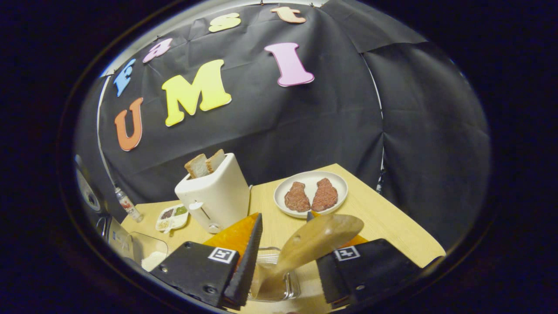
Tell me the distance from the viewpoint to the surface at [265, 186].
Close to 18.4in.
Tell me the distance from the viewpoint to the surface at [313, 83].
Close to 21.0in.
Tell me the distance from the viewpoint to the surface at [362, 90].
Close to 21.4in.
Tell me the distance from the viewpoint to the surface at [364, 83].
Close to 20.9in.
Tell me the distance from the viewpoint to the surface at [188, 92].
Close to 18.9in.
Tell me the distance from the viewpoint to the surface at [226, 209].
Close to 10.2in.
